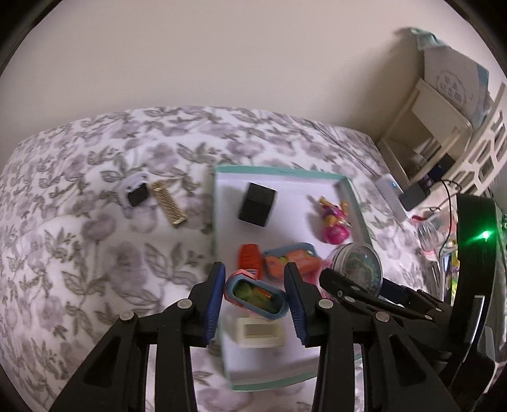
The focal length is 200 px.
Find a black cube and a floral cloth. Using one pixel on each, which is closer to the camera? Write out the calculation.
Black cube: pixel (259, 198), depth ≈ 23.5 cm
Floral cloth: pixel (87, 254), depth ≈ 20.1 cm
Comparison: 20.1 < 23.5
Closer to the camera: floral cloth
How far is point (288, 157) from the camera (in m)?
0.360
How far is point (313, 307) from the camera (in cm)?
8.0
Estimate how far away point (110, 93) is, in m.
0.317
